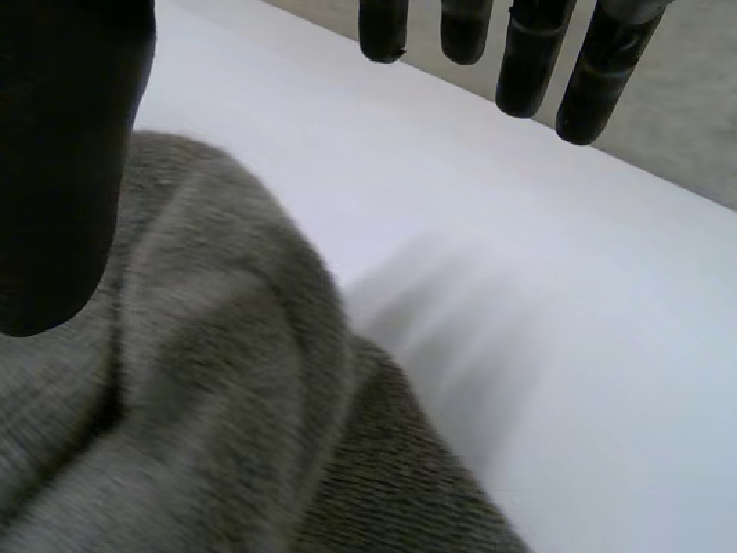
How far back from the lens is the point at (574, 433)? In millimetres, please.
262

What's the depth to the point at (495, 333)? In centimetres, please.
30.6

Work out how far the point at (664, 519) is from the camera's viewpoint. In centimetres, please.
22.8

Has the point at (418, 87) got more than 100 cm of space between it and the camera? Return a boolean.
false

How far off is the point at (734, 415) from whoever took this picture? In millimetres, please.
290

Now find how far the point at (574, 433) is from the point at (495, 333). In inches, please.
2.6

